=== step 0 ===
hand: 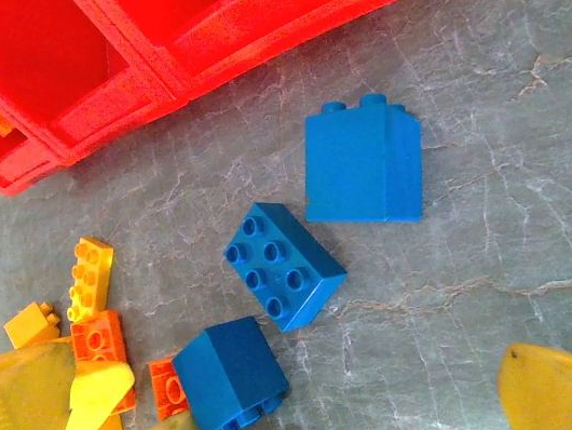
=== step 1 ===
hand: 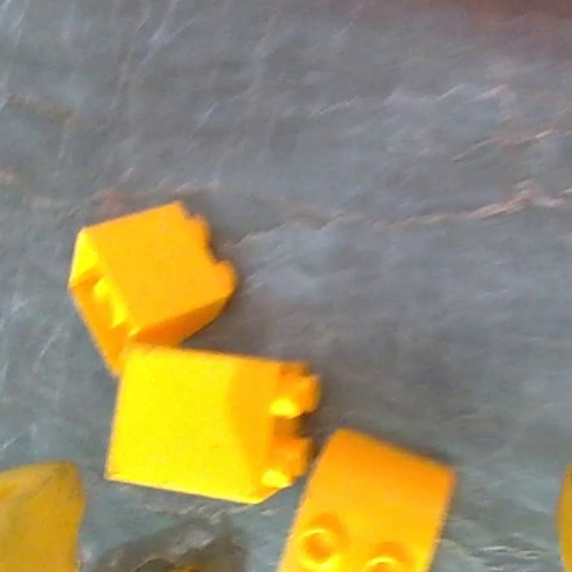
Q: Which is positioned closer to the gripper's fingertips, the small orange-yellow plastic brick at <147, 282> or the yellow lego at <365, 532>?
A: the yellow lego
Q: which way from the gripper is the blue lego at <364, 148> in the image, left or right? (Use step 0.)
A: right
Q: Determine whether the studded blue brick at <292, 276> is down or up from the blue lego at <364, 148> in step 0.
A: down
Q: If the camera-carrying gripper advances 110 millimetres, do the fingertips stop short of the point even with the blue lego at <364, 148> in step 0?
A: no
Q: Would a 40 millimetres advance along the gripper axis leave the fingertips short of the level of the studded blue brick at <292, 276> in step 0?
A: yes
